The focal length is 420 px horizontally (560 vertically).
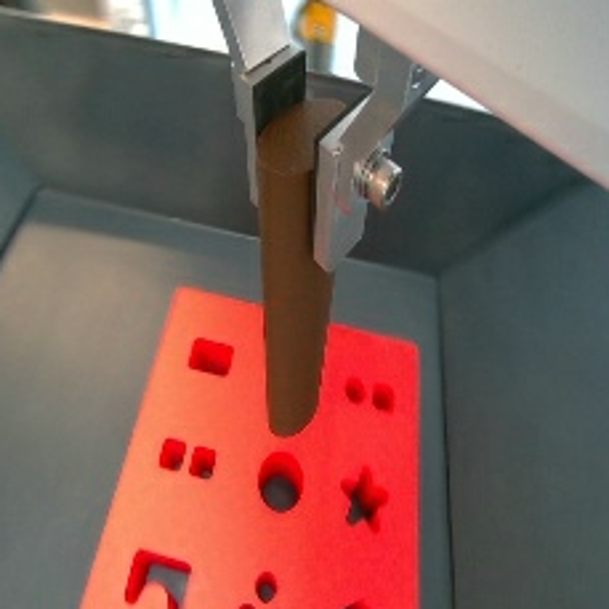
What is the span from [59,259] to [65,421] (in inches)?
5.77

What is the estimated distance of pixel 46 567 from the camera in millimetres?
323

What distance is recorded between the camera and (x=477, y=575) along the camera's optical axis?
1.110ft

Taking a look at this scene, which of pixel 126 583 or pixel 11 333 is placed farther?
pixel 11 333

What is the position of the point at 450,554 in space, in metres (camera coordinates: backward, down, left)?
(-0.363, 0.161, -0.125)

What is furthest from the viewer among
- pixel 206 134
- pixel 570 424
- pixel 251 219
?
pixel 251 219

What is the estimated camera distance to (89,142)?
0.43 m

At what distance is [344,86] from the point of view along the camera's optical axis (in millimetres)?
391

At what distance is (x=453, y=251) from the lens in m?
0.47

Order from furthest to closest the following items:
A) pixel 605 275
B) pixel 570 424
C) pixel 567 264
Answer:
pixel 567 264 → pixel 605 275 → pixel 570 424

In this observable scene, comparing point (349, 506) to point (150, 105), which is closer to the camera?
point (349, 506)

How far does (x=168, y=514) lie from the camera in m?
0.30

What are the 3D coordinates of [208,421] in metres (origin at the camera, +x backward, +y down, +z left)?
(-0.337, 0.072, 0.078)

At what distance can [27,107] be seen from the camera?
41.5cm

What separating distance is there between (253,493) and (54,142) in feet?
1.18

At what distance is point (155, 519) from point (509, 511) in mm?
276

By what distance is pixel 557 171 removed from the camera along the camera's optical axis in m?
0.40

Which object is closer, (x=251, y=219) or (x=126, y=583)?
(x=126, y=583)

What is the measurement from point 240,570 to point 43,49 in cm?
39.3

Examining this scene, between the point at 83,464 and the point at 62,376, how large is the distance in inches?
2.86

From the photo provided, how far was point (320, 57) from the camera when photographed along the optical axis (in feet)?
1.43

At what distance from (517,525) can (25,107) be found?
54.7 cm

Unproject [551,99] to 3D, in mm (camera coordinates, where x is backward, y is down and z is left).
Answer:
(-64, -23, -38)
